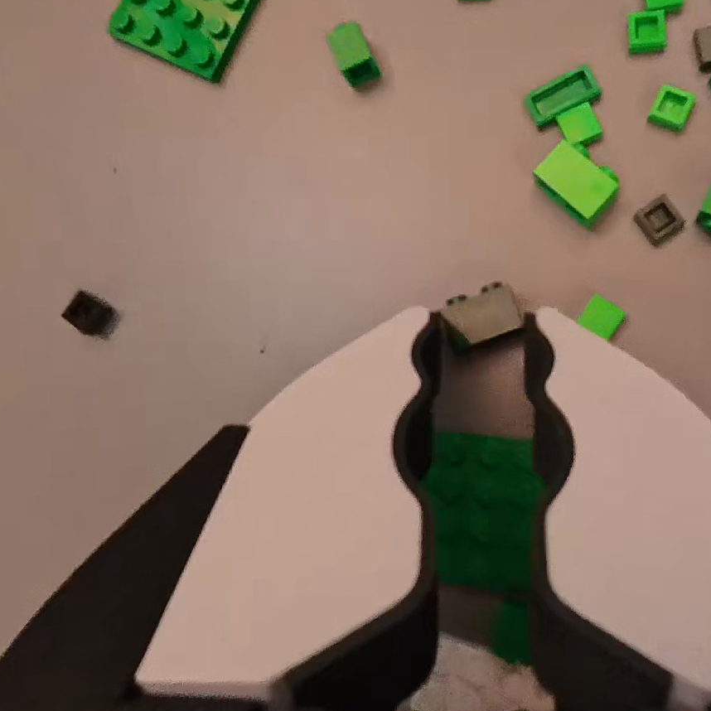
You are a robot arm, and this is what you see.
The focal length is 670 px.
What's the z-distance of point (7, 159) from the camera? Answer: 19.1 centimeters.
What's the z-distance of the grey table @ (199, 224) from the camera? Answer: 17.1 centimeters.
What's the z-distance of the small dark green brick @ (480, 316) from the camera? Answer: 14.1 centimeters.
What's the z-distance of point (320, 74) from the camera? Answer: 16.5 centimeters.
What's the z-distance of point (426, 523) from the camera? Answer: 7.9 centimeters.
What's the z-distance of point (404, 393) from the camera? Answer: 10.2 centimeters.
